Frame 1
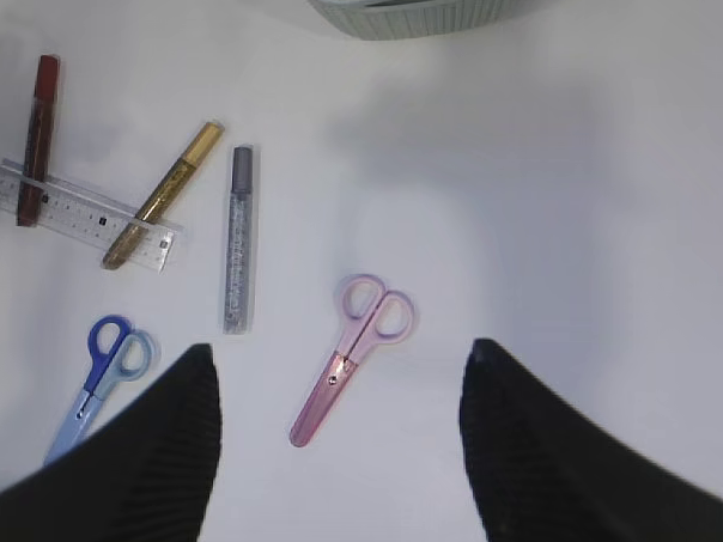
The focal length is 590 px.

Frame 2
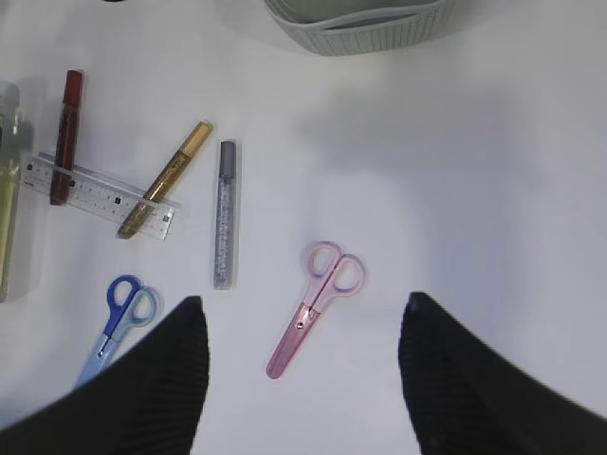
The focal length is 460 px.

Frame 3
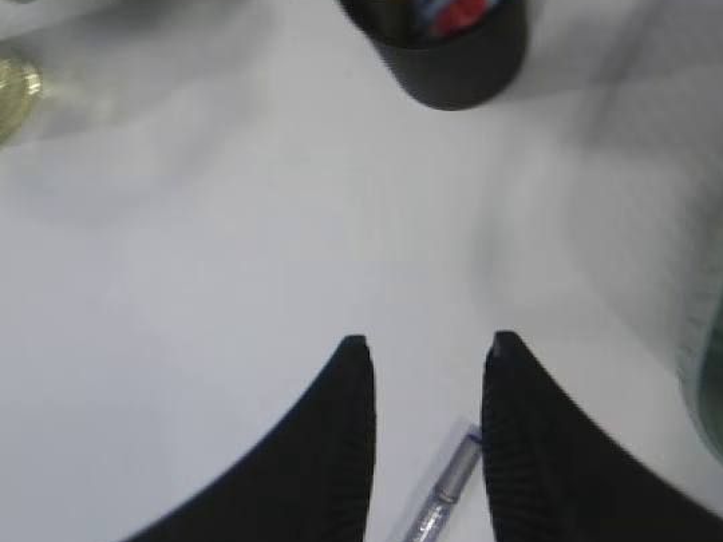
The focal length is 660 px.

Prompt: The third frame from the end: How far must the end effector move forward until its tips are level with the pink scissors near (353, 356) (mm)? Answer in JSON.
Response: {"estimate_mm": 220}

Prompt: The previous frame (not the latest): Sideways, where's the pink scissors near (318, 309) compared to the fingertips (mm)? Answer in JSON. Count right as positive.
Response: {"right_mm": 18}

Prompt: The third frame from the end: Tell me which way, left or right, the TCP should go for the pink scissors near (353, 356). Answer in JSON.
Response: {"estimate": "right"}

